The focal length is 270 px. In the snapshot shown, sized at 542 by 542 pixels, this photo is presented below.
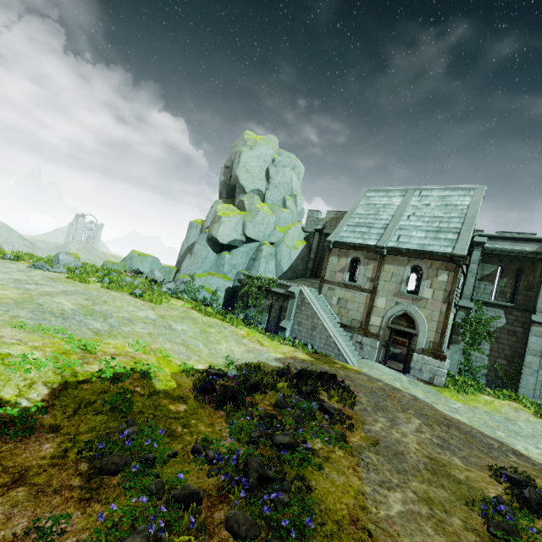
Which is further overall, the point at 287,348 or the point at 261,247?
the point at 261,247

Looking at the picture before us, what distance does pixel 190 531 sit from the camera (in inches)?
151

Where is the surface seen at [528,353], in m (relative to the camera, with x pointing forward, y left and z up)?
(16.09, -15.31, -4.90)

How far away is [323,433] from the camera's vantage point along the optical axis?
746cm

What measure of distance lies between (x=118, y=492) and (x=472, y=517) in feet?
22.8

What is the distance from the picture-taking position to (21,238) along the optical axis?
54.2 metres

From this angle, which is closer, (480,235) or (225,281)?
(480,235)

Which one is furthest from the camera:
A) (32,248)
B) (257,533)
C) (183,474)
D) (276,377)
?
(32,248)

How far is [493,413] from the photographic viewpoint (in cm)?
1300

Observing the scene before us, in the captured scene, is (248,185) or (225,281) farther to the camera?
(248,185)

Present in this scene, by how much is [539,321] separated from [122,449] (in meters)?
21.7

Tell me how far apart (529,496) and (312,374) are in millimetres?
6778

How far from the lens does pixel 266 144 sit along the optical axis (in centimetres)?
2997

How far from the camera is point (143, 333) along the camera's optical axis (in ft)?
35.3

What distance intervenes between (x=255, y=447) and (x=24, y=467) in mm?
4085

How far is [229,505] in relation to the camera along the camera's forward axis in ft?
15.0

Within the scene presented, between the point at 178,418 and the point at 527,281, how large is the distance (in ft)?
70.8

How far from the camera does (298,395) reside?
9.65 meters

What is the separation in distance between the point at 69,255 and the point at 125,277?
14.3ft

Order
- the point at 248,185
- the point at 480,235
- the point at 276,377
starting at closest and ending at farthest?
the point at 276,377, the point at 480,235, the point at 248,185

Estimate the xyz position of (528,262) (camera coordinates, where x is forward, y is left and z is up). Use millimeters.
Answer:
(17344, -16504, 569)

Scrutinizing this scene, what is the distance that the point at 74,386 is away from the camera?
6.02 meters

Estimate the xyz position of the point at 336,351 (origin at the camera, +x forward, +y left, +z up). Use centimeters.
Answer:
(1639, -397, -484)
